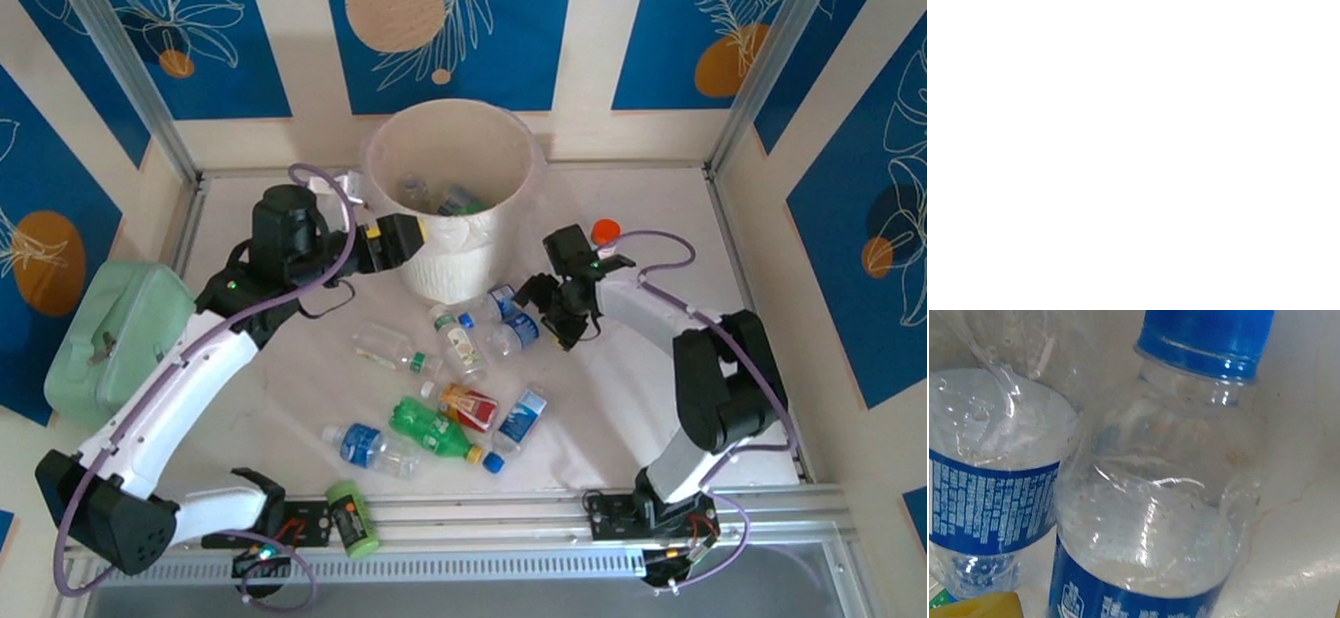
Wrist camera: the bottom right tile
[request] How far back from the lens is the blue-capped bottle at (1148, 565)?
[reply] Around 9.2 centimetres.
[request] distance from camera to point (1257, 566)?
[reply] It's about 14.1 centimetres away.
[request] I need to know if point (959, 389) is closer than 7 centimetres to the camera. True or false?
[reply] false
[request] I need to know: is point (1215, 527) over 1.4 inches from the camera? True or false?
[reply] true
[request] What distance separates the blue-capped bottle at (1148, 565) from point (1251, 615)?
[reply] My estimate is 8.3 centimetres.
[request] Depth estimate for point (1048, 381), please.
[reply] I'd estimate 10.4 centimetres.
